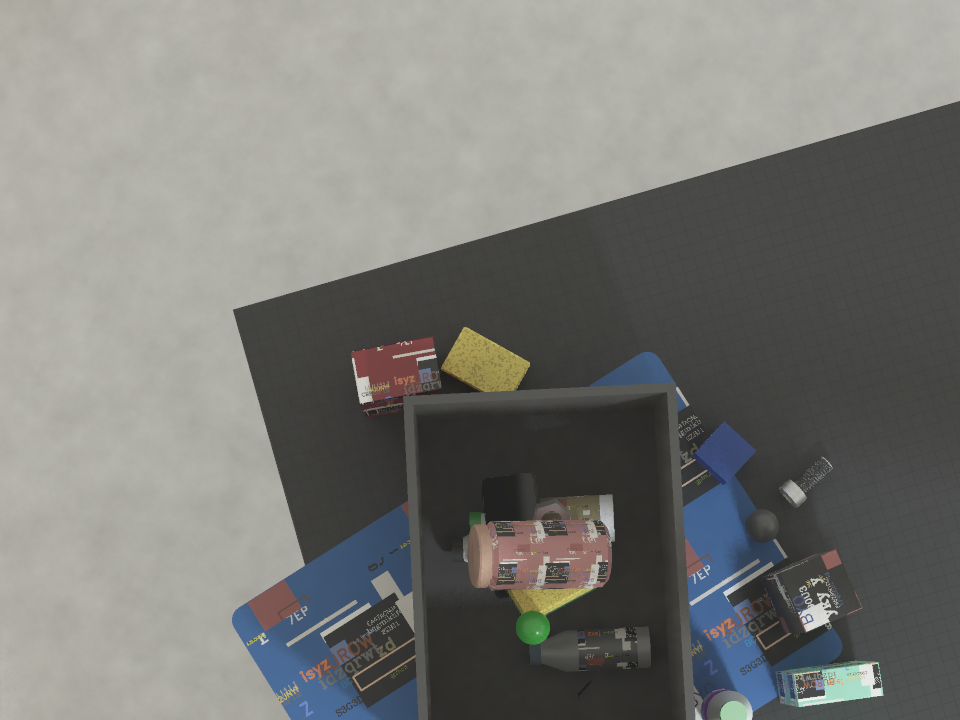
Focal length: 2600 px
<question>How far off is the sponge at (484, 364) from the bolt at (804, 482)? No need to be exact.</question>
<answer>It's about 0.4 m.</answer>
<question>What's the distance from my viewpoint to the box at (829, 683)? No need to be exact.</question>
<answer>Estimated at 2.9 m.</answer>
<question>The bolt at (804, 482) and the surface at (448, 194): how much farther off is the second one? No need to be exact.</question>
<answer>My estimate is 0.9 m.</answer>
<question>camera to the surface at (894, 64) distance pls
No need to be exact.</question>
<answer>Somewhere near 4.0 m.</answer>
